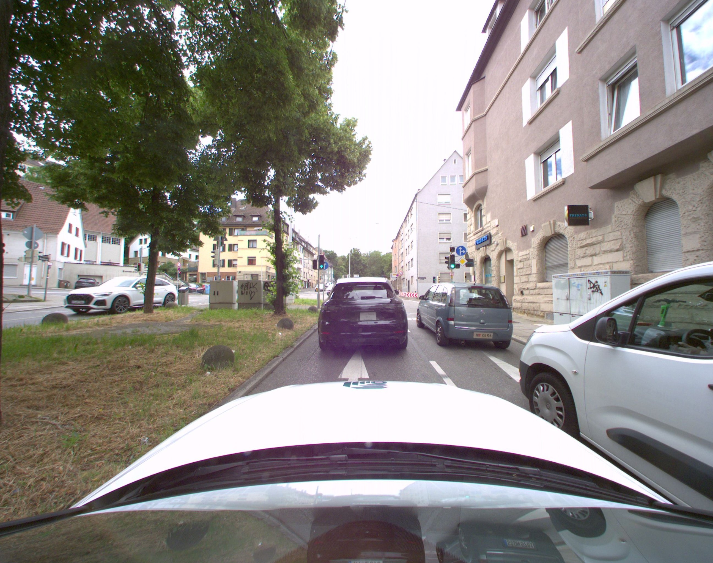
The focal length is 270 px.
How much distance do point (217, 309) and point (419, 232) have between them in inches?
1150

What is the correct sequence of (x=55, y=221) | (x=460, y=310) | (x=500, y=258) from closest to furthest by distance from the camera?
(x=460, y=310) < (x=500, y=258) < (x=55, y=221)

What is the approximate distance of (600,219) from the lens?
7.74 metres

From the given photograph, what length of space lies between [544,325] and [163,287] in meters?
16.8

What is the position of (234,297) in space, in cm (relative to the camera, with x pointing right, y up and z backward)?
(-606, -80, -1271)

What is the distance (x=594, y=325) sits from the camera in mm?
2209

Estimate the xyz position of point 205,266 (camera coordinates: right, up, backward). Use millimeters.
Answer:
(-29588, 2450, -50625)

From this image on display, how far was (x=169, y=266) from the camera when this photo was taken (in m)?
60.6

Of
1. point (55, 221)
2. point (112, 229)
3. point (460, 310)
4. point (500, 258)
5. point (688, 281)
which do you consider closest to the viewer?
point (688, 281)

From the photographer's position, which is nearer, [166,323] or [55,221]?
[166,323]

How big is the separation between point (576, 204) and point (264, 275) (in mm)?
45166

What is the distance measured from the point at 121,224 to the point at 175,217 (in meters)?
1.54

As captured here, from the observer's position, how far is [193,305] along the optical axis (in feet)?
50.0

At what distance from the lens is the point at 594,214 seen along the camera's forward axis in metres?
7.97

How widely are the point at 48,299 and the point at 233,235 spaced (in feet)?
116

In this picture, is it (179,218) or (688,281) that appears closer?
(688,281)

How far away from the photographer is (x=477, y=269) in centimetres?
1638

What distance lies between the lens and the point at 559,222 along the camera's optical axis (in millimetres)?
9456

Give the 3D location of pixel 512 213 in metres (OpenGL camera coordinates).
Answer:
(7.08, 3.07, -12.51)

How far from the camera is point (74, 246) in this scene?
117 ft

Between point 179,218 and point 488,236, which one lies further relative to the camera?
point 488,236

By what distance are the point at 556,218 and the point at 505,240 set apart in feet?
11.4

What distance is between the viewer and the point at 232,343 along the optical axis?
5.70m
